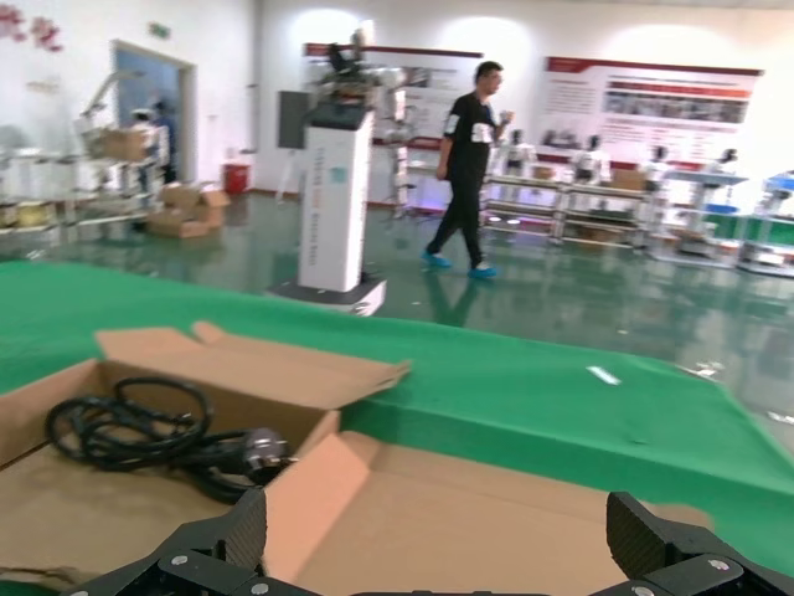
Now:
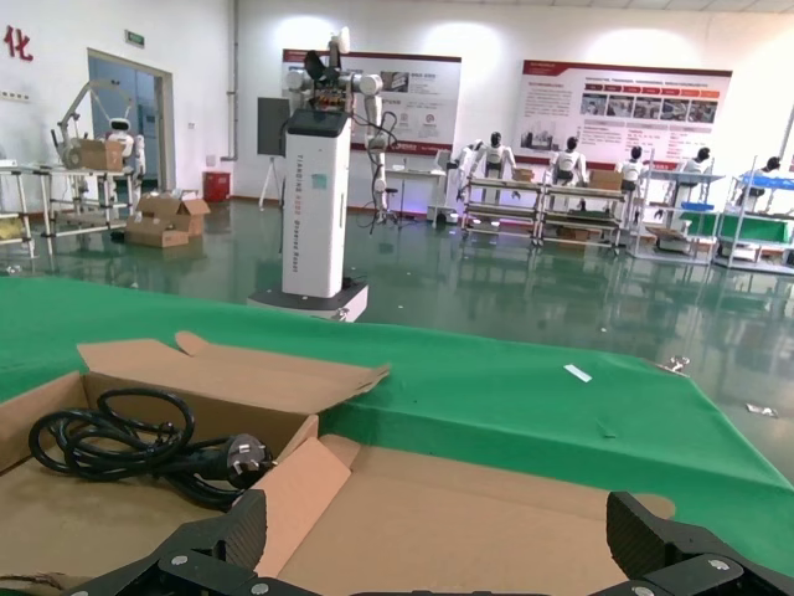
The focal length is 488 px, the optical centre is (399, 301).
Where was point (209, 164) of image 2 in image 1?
[229, 156]
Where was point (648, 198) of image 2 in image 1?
[671, 199]
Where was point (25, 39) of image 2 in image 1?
[54, 29]
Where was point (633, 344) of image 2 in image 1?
[652, 347]
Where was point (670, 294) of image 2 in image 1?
[691, 298]
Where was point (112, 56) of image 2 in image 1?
[138, 47]
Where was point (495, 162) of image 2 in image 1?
[515, 159]
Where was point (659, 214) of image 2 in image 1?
[682, 215]
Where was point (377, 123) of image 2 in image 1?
[397, 118]
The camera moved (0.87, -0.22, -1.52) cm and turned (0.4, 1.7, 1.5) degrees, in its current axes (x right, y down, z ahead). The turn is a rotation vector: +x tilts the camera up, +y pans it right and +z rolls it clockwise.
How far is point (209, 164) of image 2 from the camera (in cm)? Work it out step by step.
Match in image 1: (229, 156)
Lens distortion: small
With the camera's turn undone = (229, 156) rotated by (-0.4, -1.7, -1.5) degrees = (209, 163)
Disparity in y = 163 - 164 = -1 px, too small to triangulate
Depth ≈ 668.0 cm
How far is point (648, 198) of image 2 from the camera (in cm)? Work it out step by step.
Match in image 1: (671, 199)
Lens distortion: small
With the camera's turn undone = (671, 199) rotated by (-0.4, -1.7, -1.5) degrees = (649, 197)
Disparity in x = 649 - 648 = 1 px, too small to triangulate
Depth ≈ 577.9 cm
